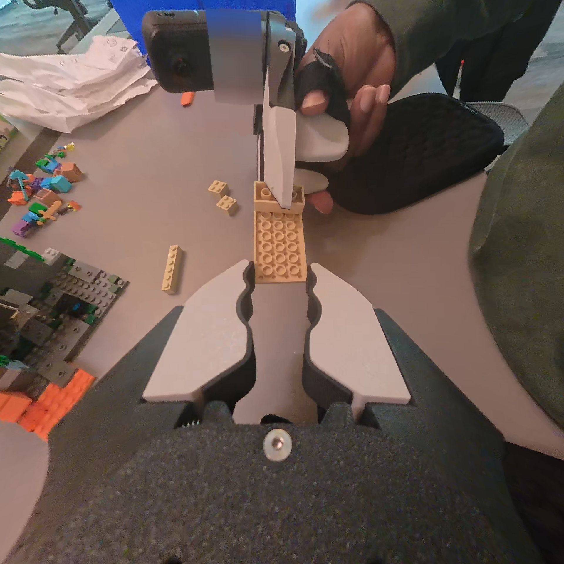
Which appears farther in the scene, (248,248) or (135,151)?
(135,151)

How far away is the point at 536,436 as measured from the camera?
5.54 inches

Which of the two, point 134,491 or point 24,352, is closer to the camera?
point 134,491

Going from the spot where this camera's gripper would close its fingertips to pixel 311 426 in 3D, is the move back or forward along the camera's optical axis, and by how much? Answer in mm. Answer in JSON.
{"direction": "back", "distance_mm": 91}

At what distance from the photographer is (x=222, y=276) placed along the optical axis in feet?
0.364

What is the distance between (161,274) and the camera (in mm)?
232

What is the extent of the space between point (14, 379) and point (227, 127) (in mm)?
350

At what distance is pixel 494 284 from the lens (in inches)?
6.42

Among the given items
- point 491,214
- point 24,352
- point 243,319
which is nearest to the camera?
point 243,319

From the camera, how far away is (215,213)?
0.259 meters

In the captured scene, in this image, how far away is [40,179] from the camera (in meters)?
0.308

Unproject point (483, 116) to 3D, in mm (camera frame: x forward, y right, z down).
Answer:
(242, 206, -169)

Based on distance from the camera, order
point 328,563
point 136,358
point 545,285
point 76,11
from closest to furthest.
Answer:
point 328,563, point 136,358, point 545,285, point 76,11

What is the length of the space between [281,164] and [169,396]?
5.02 inches

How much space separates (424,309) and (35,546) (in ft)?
0.689

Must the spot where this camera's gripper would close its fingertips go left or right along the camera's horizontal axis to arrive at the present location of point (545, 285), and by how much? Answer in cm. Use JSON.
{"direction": "right", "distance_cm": 16.1}

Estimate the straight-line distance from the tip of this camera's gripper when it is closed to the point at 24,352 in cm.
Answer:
24.2

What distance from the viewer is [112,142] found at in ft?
1.148

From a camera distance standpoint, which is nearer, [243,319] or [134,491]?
[134,491]

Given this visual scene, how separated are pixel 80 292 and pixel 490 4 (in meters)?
0.427

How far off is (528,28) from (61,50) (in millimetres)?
4026

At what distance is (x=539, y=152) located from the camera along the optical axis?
6.13 inches

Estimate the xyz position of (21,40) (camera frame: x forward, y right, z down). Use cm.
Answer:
(295.1, -324.4, -301.4)

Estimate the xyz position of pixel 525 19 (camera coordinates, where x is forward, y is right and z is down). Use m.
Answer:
(0.582, 0.600, -0.645)

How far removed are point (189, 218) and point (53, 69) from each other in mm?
358

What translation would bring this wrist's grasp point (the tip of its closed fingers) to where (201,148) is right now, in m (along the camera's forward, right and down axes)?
(0.171, -0.106, -0.168)

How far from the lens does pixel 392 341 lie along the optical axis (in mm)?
79
